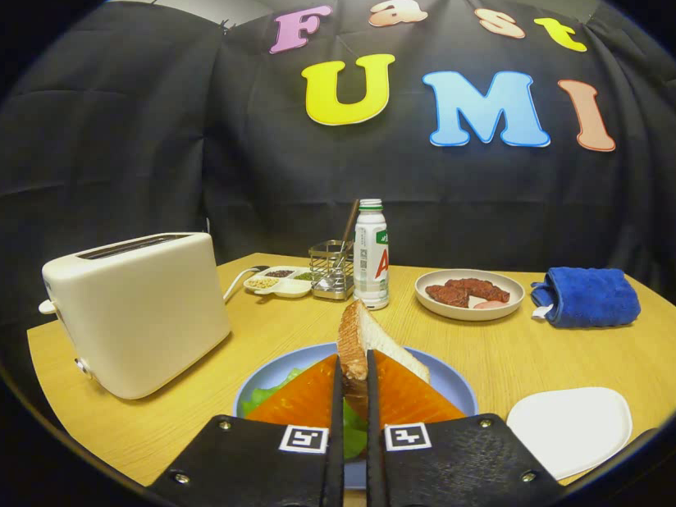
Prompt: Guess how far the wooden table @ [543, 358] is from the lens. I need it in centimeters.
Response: About 23.3 centimeters.

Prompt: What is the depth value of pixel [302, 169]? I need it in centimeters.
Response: 77.5 centimeters from the camera.

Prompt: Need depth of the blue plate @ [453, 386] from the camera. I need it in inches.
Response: Its depth is about 7.9 inches.

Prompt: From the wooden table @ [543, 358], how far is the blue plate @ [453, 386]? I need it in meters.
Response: Close to 0.158 meters.

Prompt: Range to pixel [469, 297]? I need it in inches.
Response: 16.8 inches or so.

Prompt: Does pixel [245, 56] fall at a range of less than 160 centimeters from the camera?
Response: yes

